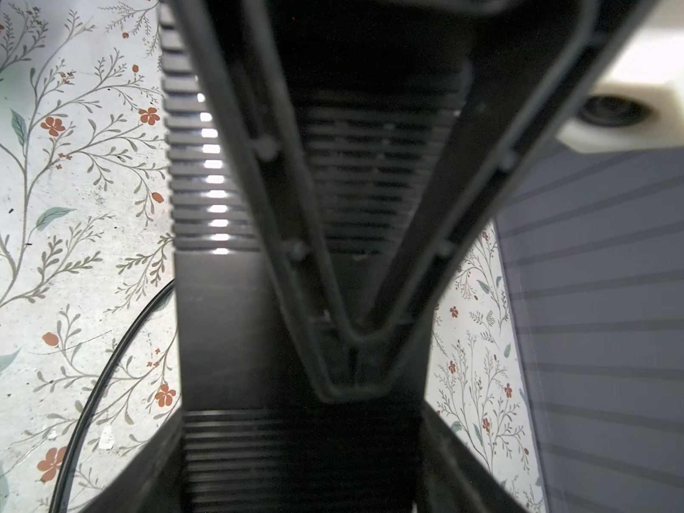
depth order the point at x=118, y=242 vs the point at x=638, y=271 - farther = The point at x=638, y=271
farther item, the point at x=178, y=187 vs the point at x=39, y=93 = The point at x=39, y=93
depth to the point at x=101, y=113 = 23.9 centimeters
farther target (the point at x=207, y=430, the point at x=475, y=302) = The point at x=475, y=302
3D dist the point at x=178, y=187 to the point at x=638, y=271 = 59.9 centimeters
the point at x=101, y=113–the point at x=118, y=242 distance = 11.9 centimeters
